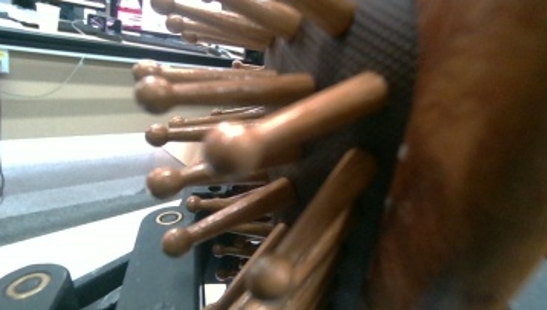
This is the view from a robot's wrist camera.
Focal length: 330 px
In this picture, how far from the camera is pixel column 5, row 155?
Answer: Approximately 1317 mm.
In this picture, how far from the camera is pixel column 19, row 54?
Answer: Approximately 1198 mm.
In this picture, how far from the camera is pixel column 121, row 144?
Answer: Approximately 1608 mm.
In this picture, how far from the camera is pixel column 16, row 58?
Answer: Approximately 1196 mm.
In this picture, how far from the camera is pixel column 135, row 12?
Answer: Approximately 1768 mm.
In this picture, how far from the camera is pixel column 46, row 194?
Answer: Approximately 1557 mm.
